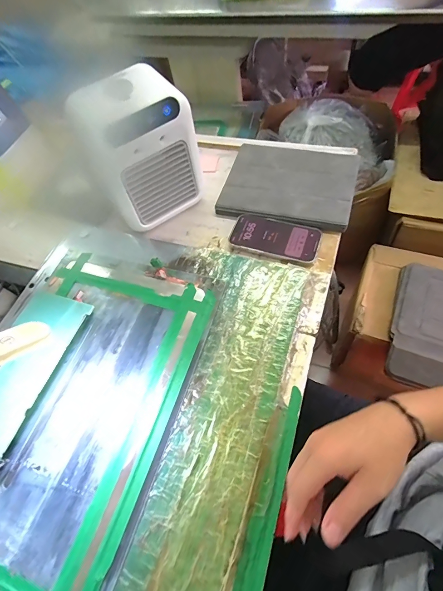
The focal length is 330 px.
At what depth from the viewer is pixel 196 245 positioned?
0.573 m

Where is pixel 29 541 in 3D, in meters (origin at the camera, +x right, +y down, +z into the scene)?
(-0.220, 0.283, 0.375)

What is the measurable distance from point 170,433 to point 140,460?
4.9 cm

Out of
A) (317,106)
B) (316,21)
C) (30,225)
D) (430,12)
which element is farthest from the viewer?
(317,106)

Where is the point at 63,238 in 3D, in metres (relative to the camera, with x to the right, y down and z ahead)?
(-0.305, -0.111, 0.629)

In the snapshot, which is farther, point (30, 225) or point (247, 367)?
point (30, 225)

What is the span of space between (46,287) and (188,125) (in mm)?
354

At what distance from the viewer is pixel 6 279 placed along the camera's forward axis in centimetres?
59.3

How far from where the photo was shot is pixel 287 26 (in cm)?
94.9

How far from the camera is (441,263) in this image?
0.940 meters

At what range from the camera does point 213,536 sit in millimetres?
357

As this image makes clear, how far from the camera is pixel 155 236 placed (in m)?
0.595

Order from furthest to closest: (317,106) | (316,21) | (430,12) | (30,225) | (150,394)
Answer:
(317,106) → (316,21) → (430,12) → (30,225) → (150,394)

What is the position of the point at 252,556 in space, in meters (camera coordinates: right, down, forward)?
(0.034, 0.285, 0.356)

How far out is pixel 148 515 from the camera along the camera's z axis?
375mm

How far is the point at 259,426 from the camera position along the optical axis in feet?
1.331

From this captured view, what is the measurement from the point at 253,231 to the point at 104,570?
0.494 meters

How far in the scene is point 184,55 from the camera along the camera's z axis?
138.8cm

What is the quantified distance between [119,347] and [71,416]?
0.110m

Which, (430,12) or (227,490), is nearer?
(227,490)

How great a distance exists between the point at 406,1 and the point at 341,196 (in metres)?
0.803

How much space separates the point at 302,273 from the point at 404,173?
848 millimetres

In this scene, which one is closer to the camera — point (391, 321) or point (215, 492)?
point (215, 492)
